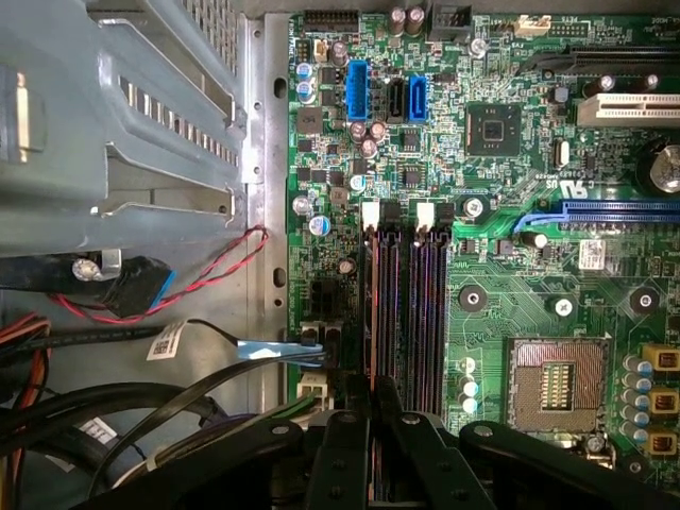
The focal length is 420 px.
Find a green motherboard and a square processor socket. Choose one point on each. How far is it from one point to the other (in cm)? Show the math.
Green motherboard: pixel (558, 294), depth ~ 18.2 cm
Square processor socket: pixel (558, 374), depth ~ 18.3 cm
Difference in the image plane ~ 3.5 cm
Depth difference = 18.3 - 18.2 = 0.1 cm
Distance = sqrt(difference in the image plane**2 + depth difference**2) = sqrt(3.5**2 + 0.1**2) = 3.5 cm
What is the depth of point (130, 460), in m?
0.188
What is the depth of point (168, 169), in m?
0.105
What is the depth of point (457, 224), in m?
0.180
